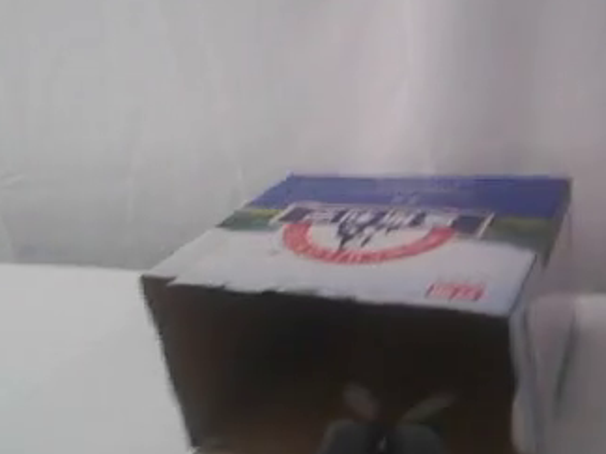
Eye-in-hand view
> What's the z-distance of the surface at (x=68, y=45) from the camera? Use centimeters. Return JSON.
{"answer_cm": 95}
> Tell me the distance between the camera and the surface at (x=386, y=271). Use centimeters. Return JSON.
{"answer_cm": 56}
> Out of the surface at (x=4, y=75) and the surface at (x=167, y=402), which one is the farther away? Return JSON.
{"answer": "surface at (x=4, y=75)"}
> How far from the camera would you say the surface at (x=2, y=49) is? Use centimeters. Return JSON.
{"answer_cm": 99}
